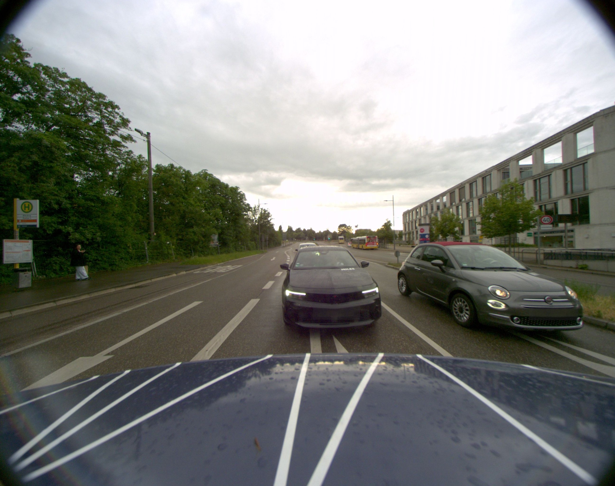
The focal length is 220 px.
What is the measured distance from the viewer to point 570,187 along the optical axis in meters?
27.0

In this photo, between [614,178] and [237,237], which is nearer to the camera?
[614,178]

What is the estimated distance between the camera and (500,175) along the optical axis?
38.9 meters

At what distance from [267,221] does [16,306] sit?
6013 centimetres

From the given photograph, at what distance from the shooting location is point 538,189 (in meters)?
31.4

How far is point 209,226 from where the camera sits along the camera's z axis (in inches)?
1149

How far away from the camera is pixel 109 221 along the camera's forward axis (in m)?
13.6

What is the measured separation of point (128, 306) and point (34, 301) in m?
3.28

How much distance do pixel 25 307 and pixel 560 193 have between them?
47042mm

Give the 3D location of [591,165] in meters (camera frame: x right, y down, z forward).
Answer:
(31.95, -8.94, 24.37)

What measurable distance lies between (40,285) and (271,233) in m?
56.4

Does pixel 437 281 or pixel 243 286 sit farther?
pixel 243 286

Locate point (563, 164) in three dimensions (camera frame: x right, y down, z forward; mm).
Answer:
(32538, -10285, 27627)

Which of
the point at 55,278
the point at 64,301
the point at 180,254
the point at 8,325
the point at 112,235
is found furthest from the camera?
the point at 180,254

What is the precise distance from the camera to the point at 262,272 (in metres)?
13.2

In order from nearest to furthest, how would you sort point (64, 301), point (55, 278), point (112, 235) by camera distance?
point (64, 301) < point (55, 278) < point (112, 235)

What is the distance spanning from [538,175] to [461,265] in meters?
40.4

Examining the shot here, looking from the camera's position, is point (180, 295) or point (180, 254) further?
point (180, 254)

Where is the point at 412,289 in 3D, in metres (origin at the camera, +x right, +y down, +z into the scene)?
(2.57, 1.10, 5.36)

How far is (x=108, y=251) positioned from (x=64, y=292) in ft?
23.5

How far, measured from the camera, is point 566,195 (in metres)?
27.1

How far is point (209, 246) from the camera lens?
27.7 meters

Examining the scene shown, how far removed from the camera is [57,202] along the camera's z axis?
10.6m
